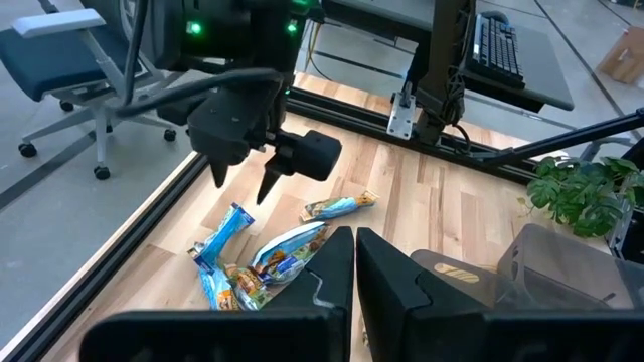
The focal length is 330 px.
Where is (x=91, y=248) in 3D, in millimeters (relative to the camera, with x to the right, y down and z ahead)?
(-939, 260, 1296)

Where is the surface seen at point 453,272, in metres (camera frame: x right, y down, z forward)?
(0.165, 0.113, 0.417)

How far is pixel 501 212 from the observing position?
1.964ft

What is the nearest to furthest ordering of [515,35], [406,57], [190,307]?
1. [190,307]
2. [515,35]
3. [406,57]

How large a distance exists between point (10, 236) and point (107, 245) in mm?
1300

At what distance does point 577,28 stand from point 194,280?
214.77 inches

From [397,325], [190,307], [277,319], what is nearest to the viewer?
[277,319]

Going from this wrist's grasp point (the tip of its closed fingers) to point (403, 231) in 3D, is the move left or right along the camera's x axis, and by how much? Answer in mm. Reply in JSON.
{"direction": "right", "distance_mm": 117}

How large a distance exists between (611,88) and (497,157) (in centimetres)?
358.7

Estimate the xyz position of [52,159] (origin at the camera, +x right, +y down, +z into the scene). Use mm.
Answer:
(-1325, -121, 1571)

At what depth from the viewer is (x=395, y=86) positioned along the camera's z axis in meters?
2.64

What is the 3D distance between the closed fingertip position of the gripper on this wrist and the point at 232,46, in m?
0.21

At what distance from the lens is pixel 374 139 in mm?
692

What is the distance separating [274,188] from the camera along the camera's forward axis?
1.801 feet

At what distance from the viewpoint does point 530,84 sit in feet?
2.76

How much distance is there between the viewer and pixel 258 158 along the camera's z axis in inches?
23.37

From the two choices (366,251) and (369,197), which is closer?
(366,251)

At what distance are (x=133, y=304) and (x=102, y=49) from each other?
1.26 m

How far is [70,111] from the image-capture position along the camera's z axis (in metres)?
1.79

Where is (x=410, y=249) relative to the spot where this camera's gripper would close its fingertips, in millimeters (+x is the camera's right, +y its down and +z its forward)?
(122, 83, 397)

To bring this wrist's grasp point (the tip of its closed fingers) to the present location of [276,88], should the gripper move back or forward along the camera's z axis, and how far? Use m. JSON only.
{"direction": "forward", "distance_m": 0.177}

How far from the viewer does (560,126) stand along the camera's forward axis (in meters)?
2.50

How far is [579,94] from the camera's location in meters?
2.93

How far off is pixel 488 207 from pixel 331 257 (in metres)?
0.60

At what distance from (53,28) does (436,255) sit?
133.4 cm

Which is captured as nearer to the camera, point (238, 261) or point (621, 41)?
point (238, 261)

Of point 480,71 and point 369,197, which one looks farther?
point 480,71
